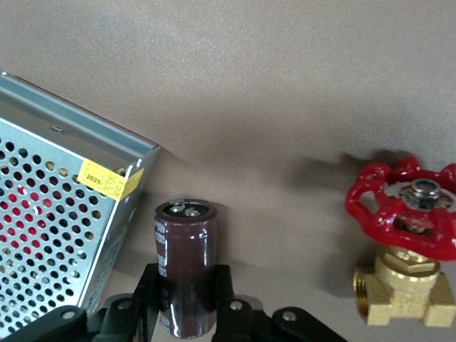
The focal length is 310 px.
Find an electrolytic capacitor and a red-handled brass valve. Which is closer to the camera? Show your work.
Electrolytic capacitor: at (184, 260), depth ≈ 13.7 cm
Red-handled brass valve: at (405, 236), depth ≈ 10.1 cm
Depths: 10.1 < 13.7
Answer: red-handled brass valve
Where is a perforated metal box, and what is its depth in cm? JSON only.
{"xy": [30, 236], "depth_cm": 13.1}
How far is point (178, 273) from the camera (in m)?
0.139
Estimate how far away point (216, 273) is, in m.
0.149
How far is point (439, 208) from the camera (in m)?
0.102
